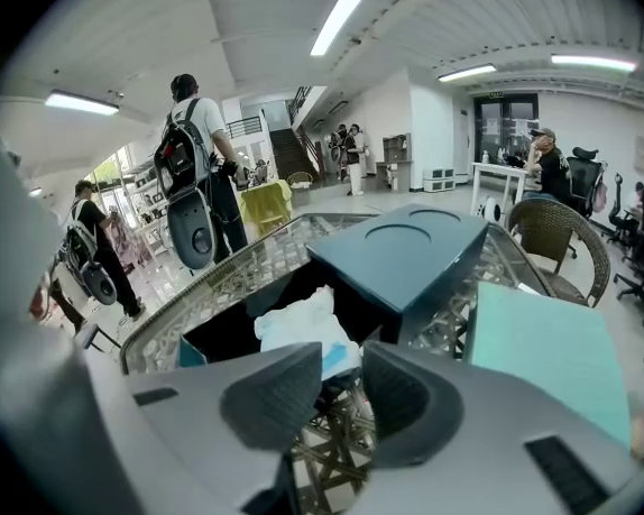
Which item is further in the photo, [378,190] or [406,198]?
[378,190]

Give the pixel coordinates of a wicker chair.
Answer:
(560,237)

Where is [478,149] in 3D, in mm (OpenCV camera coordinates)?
(4385, -3161, 3186)

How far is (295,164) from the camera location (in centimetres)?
599.0

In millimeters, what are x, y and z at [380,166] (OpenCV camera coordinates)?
(1457, -2331, 3857)

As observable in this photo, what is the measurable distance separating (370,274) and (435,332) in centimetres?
11.1

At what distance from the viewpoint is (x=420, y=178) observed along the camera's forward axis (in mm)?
3298

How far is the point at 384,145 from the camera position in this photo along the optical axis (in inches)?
143.40

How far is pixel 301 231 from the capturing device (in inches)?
19.19

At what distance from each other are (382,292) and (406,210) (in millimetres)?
207

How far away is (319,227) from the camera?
0.496 metres

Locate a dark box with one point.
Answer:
(240,321)

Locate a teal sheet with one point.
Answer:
[550, 349]

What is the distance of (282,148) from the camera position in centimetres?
596.0

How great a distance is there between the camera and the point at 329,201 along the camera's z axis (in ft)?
12.109

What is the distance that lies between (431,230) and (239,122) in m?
9.544

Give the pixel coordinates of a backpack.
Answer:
(194, 143)

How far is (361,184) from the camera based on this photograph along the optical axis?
3982mm

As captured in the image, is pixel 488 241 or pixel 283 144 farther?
pixel 283 144

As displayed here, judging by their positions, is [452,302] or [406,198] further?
[406,198]

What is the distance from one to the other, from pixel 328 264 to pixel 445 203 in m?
3.368
